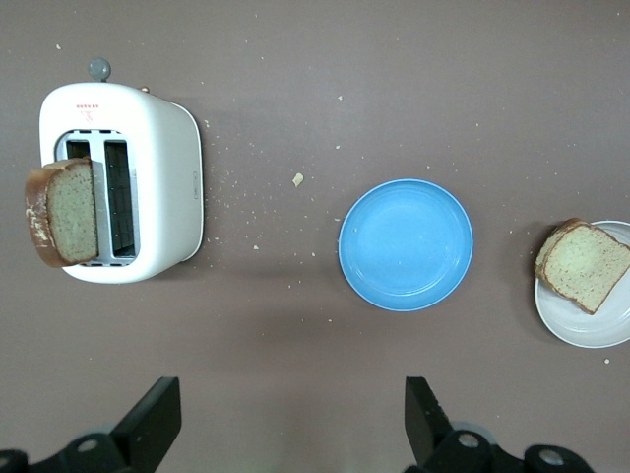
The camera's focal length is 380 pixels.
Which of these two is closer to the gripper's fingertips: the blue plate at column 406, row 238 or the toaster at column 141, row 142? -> The toaster
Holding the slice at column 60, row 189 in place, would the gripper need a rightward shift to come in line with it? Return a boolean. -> False
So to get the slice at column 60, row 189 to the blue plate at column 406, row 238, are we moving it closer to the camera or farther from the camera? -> Farther
